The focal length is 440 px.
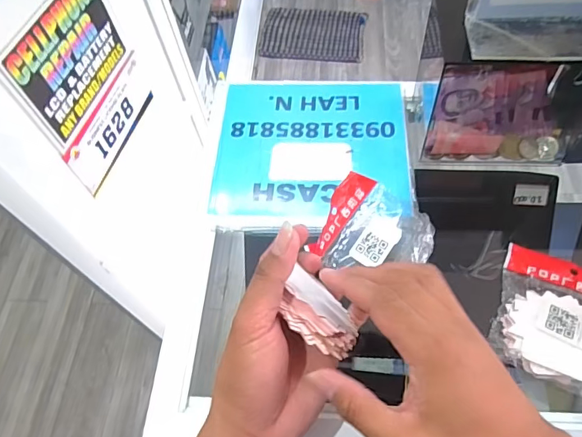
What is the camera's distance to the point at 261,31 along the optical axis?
2.117 m

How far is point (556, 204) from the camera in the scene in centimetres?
51.3

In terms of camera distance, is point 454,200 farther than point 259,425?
Yes

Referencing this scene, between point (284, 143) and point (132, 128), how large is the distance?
652 mm

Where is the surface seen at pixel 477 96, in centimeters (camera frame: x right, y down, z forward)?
(18.7, -12.2, 43.9)

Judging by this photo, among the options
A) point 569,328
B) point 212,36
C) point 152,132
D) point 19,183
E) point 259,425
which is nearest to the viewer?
point 259,425

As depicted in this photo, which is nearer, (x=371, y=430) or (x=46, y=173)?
(x=371, y=430)

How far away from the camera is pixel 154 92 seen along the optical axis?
1.091 metres

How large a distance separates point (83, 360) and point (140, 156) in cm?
76.6

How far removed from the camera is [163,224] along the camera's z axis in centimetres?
120.4

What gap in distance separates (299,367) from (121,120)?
84.2cm

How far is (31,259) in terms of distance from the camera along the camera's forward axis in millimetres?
1644

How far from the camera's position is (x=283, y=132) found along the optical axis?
0.508 m

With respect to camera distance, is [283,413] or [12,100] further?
[12,100]

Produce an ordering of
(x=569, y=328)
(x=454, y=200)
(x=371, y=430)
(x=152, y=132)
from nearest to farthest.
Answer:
(x=371, y=430)
(x=569, y=328)
(x=454, y=200)
(x=152, y=132)

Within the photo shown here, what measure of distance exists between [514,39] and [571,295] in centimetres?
22.2

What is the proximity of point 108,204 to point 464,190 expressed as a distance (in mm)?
746

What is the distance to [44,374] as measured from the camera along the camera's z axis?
1.427 metres

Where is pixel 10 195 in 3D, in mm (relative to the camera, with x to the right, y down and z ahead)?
(-462, -37, 764)

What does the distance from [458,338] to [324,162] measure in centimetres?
27.0

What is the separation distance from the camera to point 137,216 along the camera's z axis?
1112mm

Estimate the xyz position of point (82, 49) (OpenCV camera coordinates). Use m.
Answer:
(-0.376, -0.306, 0.837)

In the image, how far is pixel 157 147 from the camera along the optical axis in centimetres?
114.1
